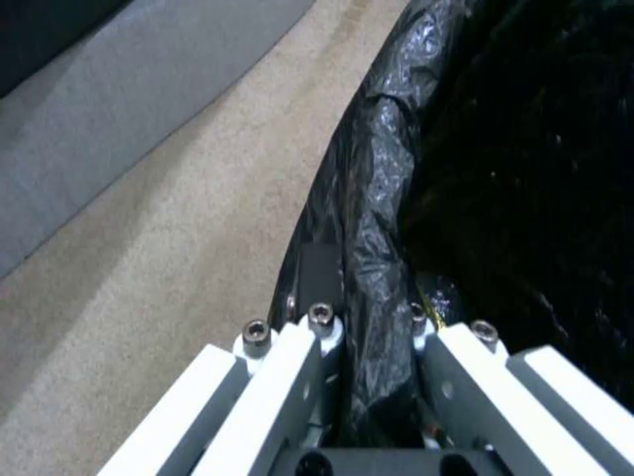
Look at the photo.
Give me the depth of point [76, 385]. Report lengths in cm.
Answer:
38.4 centimeters
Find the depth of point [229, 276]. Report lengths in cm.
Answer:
46.7 centimeters
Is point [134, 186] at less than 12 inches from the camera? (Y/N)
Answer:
N
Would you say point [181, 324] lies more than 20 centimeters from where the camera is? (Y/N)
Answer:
Y
